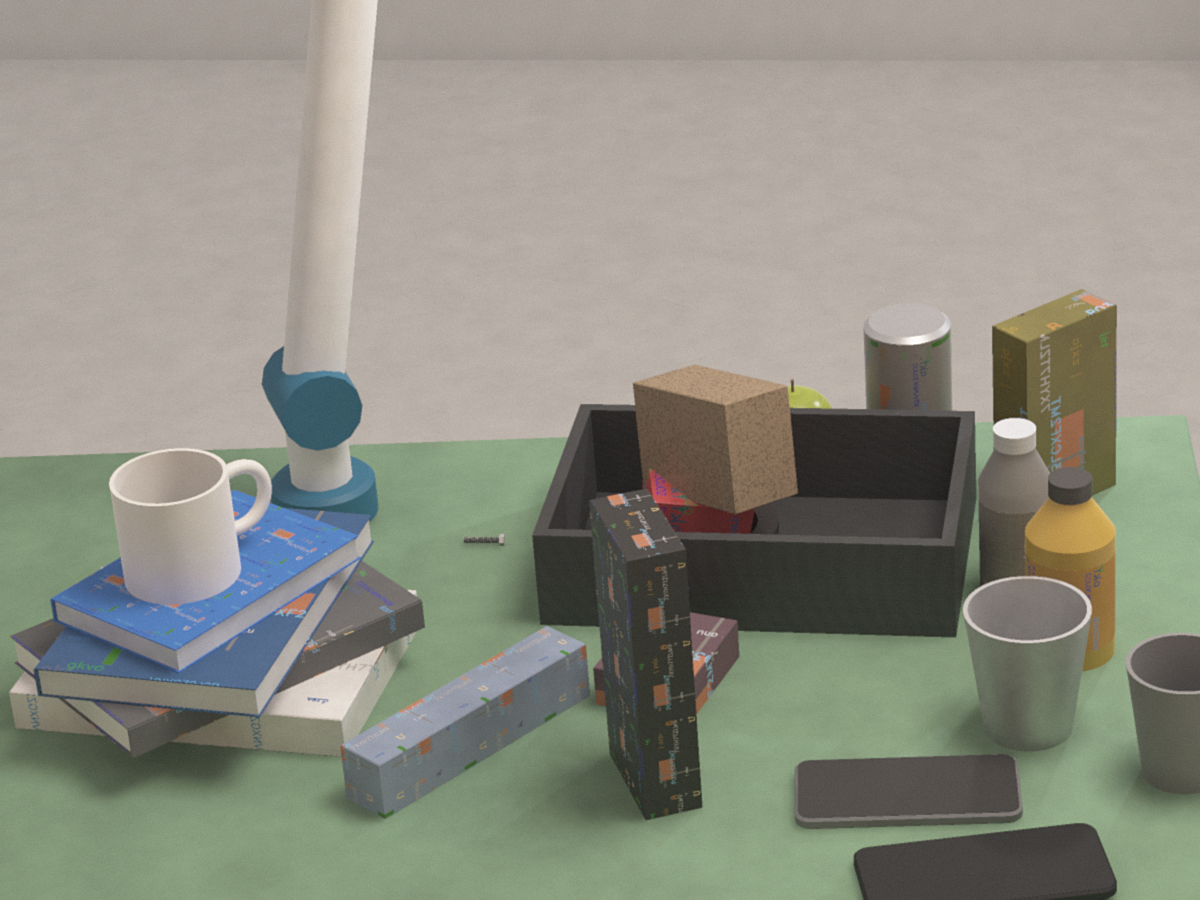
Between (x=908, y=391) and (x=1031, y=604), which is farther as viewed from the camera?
(x=908, y=391)

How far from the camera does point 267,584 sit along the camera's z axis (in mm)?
2332

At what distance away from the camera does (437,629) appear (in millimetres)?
2448

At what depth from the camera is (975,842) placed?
215.6 centimetres

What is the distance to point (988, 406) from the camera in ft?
15.12

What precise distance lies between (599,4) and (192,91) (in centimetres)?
71.6

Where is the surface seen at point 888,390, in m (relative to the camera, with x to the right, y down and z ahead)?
(0.218, -0.045, 2.558)

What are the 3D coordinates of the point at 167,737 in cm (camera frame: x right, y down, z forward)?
(-29.2, 19.4, 228.1)

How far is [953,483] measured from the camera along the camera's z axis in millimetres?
2431

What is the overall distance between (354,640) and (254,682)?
117 millimetres

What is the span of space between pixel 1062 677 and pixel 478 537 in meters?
0.52

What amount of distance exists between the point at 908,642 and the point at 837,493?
0.693 feet

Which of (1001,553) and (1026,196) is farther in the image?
(1026,196)

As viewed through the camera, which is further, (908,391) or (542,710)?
(908,391)

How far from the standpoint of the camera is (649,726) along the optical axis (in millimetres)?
2184

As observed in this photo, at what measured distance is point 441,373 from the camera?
189.29 inches

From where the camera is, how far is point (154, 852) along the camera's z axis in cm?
222.4
